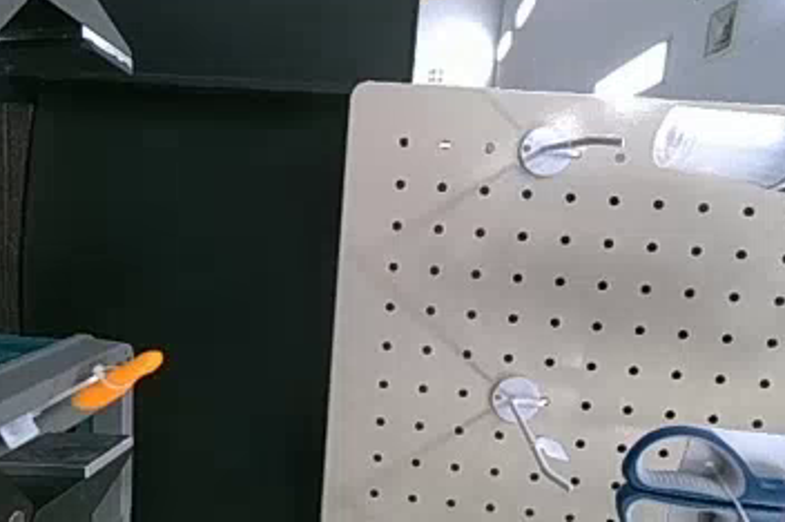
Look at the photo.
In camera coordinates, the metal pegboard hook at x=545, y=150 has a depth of 0.323 m.
